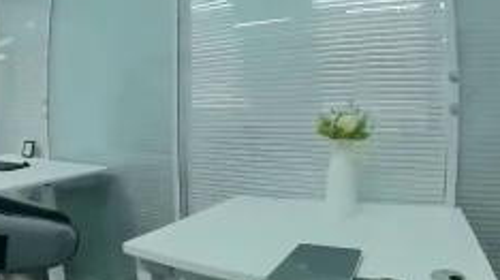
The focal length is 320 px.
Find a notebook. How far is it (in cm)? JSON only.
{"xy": [313, 270], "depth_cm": 55.0}
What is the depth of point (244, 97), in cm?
123.6
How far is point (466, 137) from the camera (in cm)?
94.8
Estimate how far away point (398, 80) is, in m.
1.02
